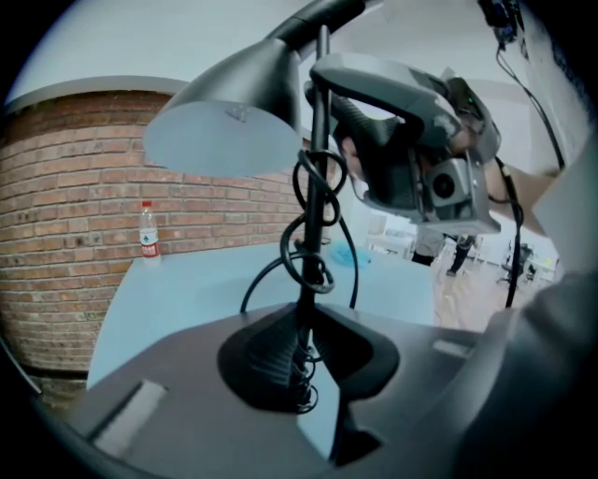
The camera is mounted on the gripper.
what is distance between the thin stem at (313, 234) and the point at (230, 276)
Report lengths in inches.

About 16.5 in

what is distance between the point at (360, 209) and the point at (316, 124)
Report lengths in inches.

About 46.2 in

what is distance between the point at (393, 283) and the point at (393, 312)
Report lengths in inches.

About 7.2 in

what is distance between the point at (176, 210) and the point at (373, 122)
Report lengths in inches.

About 26.9 in

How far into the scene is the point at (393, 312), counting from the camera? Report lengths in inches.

About 12.2 in

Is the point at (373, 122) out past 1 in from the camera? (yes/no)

Yes

